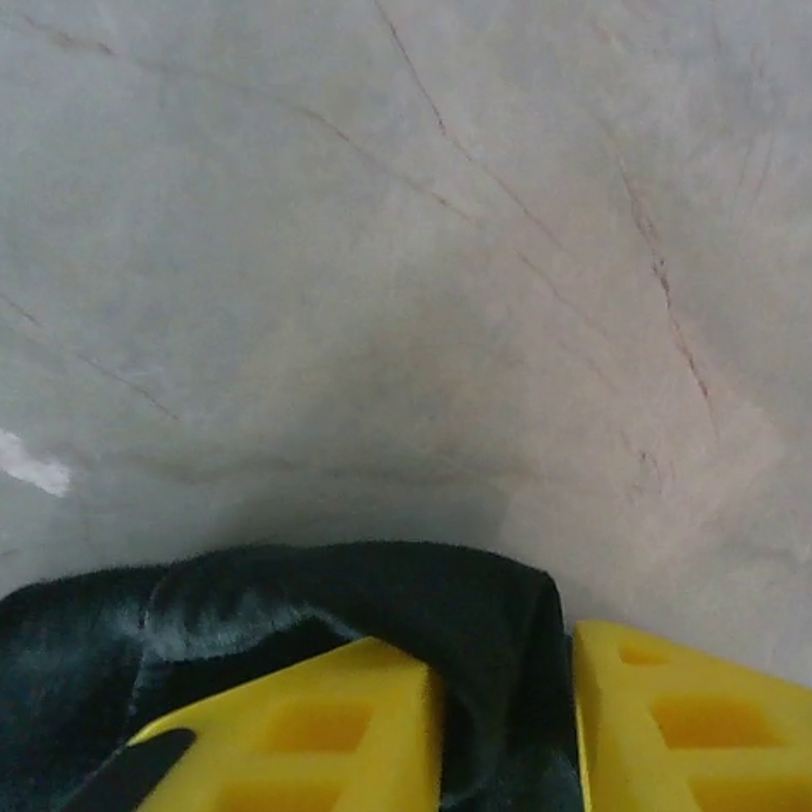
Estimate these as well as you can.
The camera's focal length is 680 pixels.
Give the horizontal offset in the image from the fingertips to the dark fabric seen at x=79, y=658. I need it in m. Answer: left by 0.055 metres
